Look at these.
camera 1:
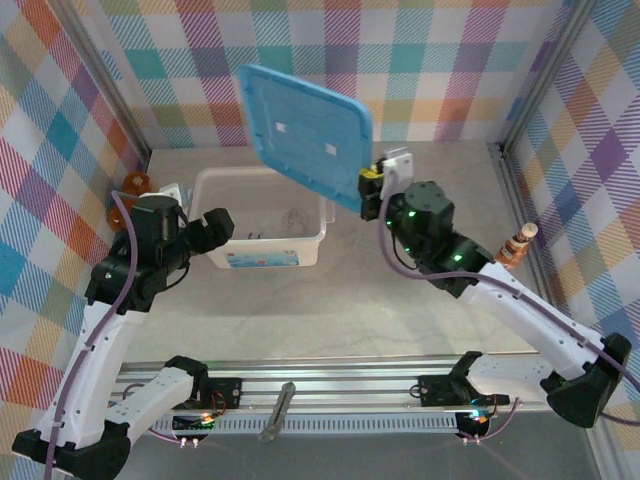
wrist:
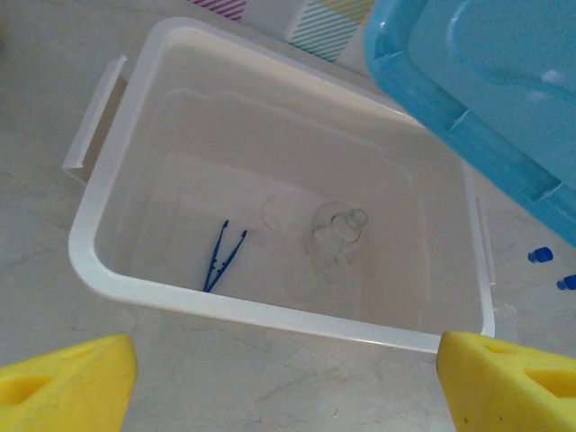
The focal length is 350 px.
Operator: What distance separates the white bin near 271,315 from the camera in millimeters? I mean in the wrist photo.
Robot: About 226 millimetres.
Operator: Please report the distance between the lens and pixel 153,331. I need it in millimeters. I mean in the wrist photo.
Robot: I'd estimate 351 millimetres.
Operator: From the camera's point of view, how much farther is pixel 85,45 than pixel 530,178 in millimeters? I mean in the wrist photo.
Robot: By about 206 millimetres.
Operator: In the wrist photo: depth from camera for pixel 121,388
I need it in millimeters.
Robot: Roughly 86 millimetres.
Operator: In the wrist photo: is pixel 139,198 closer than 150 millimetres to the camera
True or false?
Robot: False
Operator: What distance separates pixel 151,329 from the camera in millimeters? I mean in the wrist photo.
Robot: 350 millimetres.
